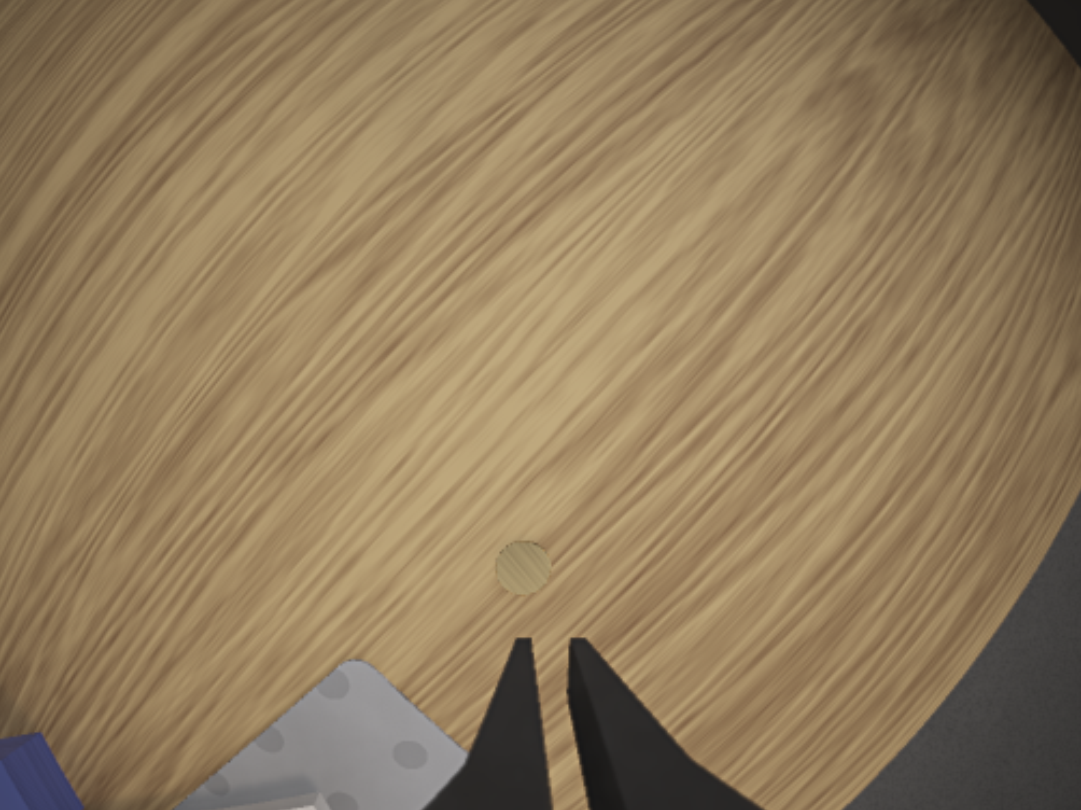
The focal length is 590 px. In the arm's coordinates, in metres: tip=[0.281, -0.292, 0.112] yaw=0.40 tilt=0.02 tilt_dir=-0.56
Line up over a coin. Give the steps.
Coin: pixel (522, 567)
Going straight down, the gripper lands at: (526, 551)
Error right in the picture ≈ -0.002 m
Error up in the picture ≈ -0.007 m
Picture right, in the arm's axes = (cos(yaw), sin(yaw)) = (cos(0.40), sin(0.40)) = (0.921, 0.389)
Picture up, in the arm's axes = (-sin(yaw), cos(yaw)) = (-0.389, 0.921)
Move = error right · picture right + error up · picture up = -0.002 · (0.921, 0.389) + (-0.007) · (-0.389, 0.921) = (0.001, -0.007) m
New position = tip + move = (0.281, -0.292) + (0.001, -0.007) = (0.282, -0.299) m
Length of the move = √(0.001² + (-0.007)²) = 0.007 m
Lined up already (within 0.02 m)? 0.007 < 0.02, so yes
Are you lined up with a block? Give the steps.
Block: pixel (18, 789)
Going straight down, the gripper lands at: (526, 551)
Error right in the picture ≈ -0.274 m
Error up in the picture ≈ -0.145 m
Picture right, in the arm's axes = (cos(yaw), sin(yaw)) = (cos(0.40), sin(0.40)) = (0.921, 0.389)
Picture up, in the arm's axes = (-sin(yaw), cos(yaw)) = (-0.389, 0.921)
Move = error right · picture right + error up · picture up = -0.274 · (0.921, 0.389) + (-0.145) · (-0.389, 0.921) = (-0.196, -0.240) m
New position = tip + move = (0.281, -0.292) + (-0.196, -0.240) = (0.085, -0.532) m
Length of the move = √((-0.196)² + (-0.240)²) = 0.310 m
Lined up (within 0.02 m)? 0.310 ≥ 0.02, so no
